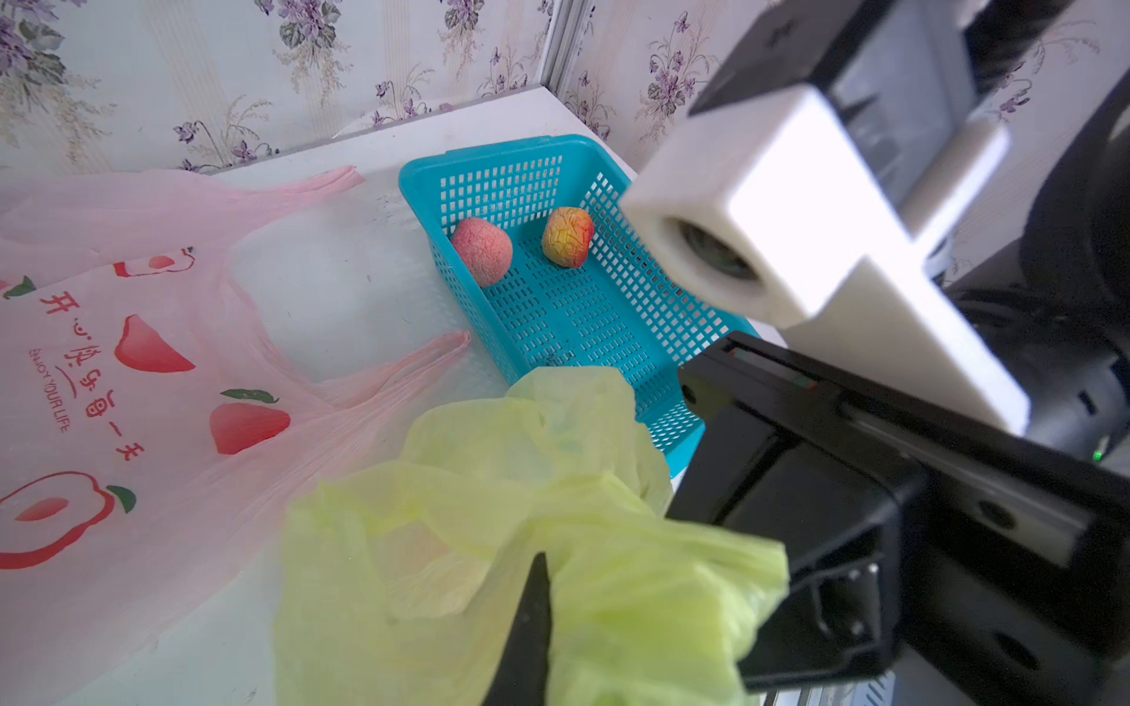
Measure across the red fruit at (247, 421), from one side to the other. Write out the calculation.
Real span ~ 3.7 cm
Edge pixels: (239, 402), (257, 443)
Apparent span = sqrt((257 - 239)**2 + (443 - 402)**2) = 45 px
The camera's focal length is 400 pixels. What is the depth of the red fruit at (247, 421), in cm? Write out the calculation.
Distance = focal length * real span / apparent span = 400 * 3.7 / 45 = 32.9 cm
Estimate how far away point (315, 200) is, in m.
0.450
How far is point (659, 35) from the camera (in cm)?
63.7
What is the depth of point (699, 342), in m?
0.468
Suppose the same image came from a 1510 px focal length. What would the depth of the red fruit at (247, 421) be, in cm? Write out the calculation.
Distance = focal length * real span / apparent span = 1510 * 3.7 / 45 = 124.2 cm
